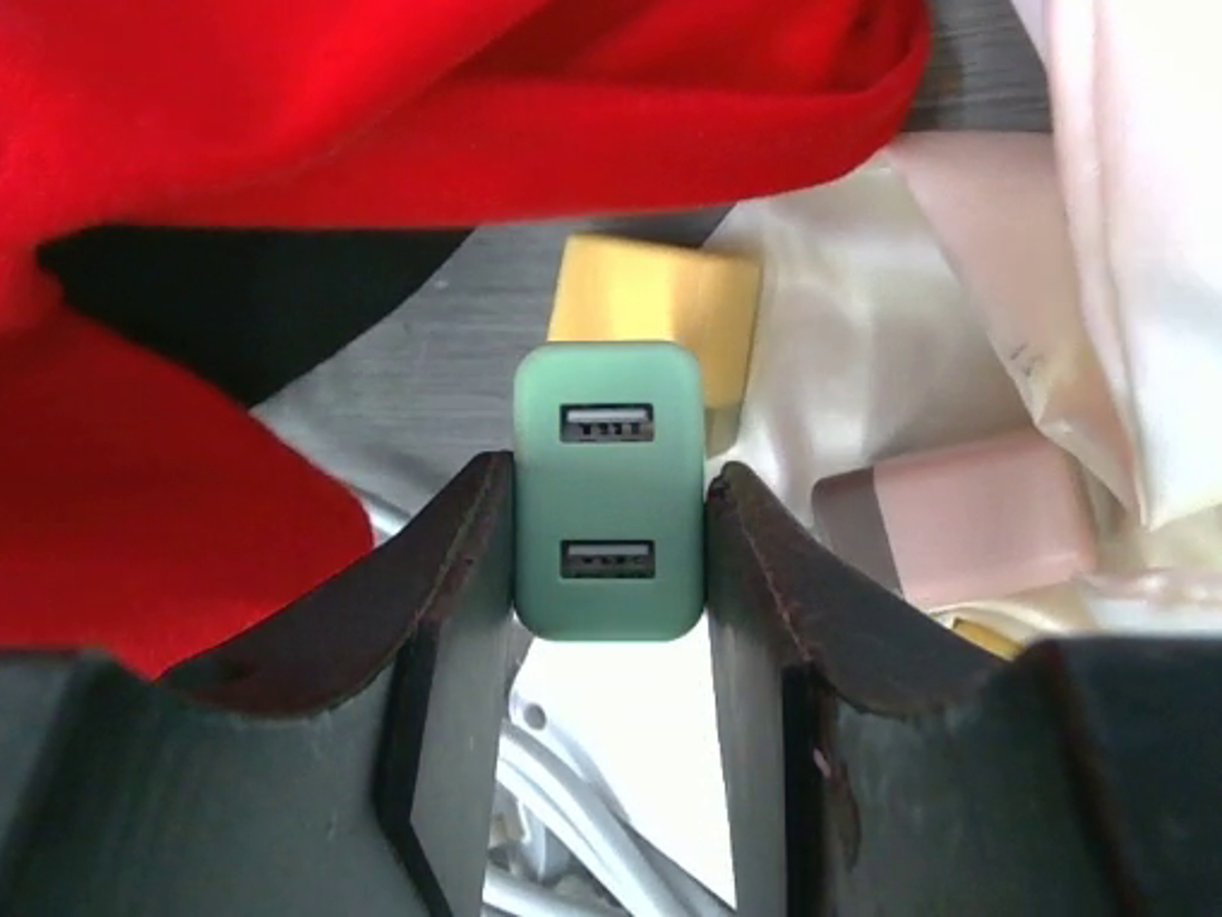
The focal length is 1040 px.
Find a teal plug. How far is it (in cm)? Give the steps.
Position in the image: (608, 394)
Edges: (609, 342), (609, 639)
Span in pixels = 639 − 342 = 297 px
Real span ≈ 3.9 cm
Depth = focal length × real span ÷ span in pixels = 1040 × 3.9 ÷ 297 = 13.7 cm
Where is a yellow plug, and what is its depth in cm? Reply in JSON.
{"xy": [644, 291], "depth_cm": 21.2}
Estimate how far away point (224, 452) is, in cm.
15.2
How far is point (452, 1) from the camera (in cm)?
11.4
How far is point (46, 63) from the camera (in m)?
0.09
